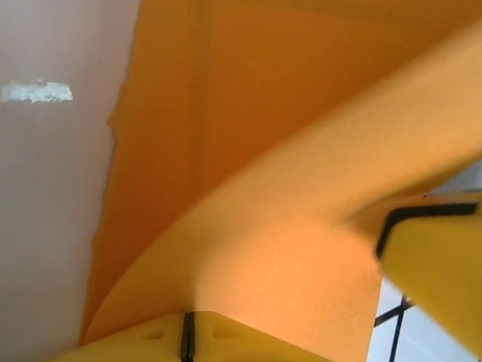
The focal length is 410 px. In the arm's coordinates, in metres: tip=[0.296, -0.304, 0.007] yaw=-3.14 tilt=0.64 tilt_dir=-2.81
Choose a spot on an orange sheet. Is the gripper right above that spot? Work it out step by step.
Orange sheet: at (265, 26)
Where the gripper would land: (187, 329)
Gap right in the image ≈ 0.019 m
Gap up in the image ≈ 0.066 m
Image right, in the arm's axes = (cos(yaw), sin(yaw)) = (cos(-3.14), sin(-3.14)) = (-1.000, -0.002)
Image up, in the arm's axes = (-sin(yaw), cos(yaw)) = (0.002, -1.000)
Move = gap right · image right + gap up · image up = 0.019 · (-1.000, -0.002) + 0.066 · (0.002, -1.000) = (-0.019, -0.066) m
New position = tip + move = (0.296, -0.304) + (-0.019, -0.066) = (0.277, -0.370) m
Distance to move = √((-0.019)² + (-0.066)²) = 0.069 m
Lined up (within 0.02 m)? 0.069 ≥ 0.02, so no
